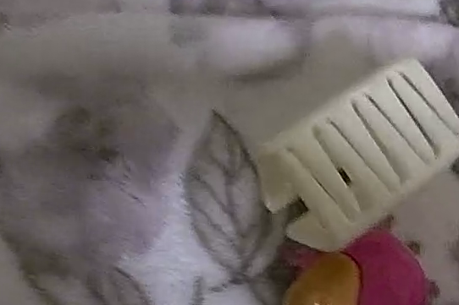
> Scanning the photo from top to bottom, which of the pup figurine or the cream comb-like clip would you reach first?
The cream comb-like clip.
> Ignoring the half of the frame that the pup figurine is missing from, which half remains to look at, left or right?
Right.
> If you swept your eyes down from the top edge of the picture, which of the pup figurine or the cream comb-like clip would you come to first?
The cream comb-like clip.
